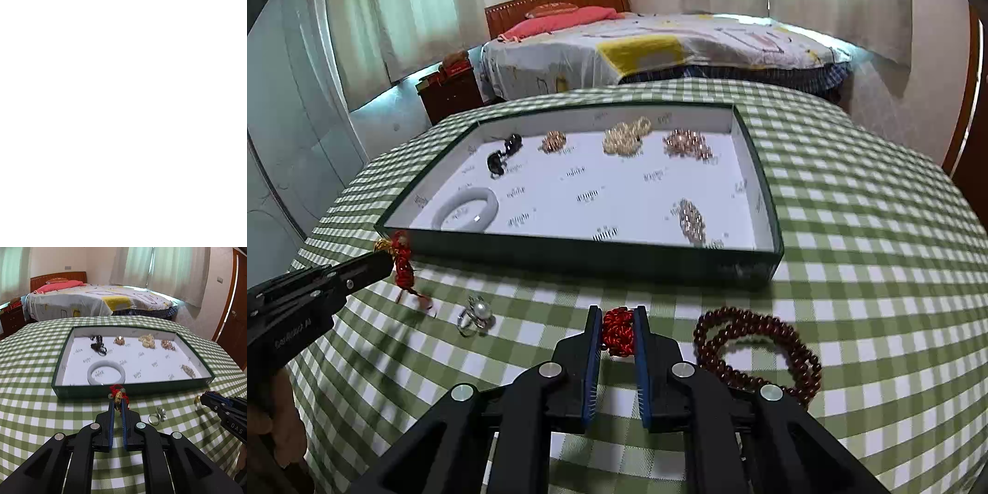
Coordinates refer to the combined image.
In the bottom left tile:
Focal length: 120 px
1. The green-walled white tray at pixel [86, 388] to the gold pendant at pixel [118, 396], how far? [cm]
Somewhere around 5.3 cm.
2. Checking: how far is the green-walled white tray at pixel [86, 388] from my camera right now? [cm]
Around 15.2 cm.
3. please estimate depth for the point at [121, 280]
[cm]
160.4 cm from the camera.
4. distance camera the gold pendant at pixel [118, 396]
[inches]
About 4.9 in from the camera.
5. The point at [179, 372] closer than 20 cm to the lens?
no
